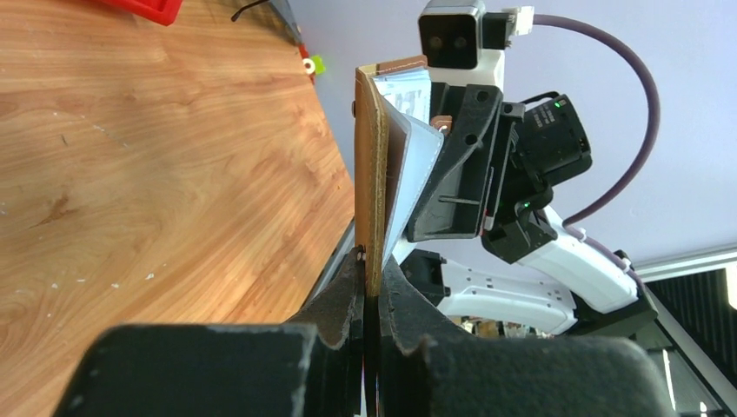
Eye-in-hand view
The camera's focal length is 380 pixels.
[request] what depth is the spot at pixel column 341, row 37 at
Use m. Format: JSON
[reply] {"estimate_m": 0.681}
[request] Which sits further from the lens, the spot at pixel column 74, row 363 or the spot at pixel column 292, row 91? Format: JSON
[reply] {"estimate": "spot at pixel column 292, row 91"}
[request] How far from the camera would you say the spot at pixel column 23, row 142 is (m)? Format: JSON
[reply] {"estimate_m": 0.213}
[request] Relative to the spot at pixel column 182, row 216, how far back does the spot at pixel column 587, row 305 sit (m)? Format: JSON
[reply] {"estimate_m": 0.181}
[request] Depth reading at the spot at pixel column 210, row 262 (m)? Format: JSON
[reply] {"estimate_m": 0.325}
[request] How distant is the spot at pixel column 341, row 37 from the spot at pixel column 210, row 262 (m)? Format: JSON
[reply] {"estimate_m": 0.514}
[request] The spot at pixel column 292, row 91 and the spot at pixel column 182, row 216: distance (m)? Format: JSON
[reply] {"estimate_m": 0.334}
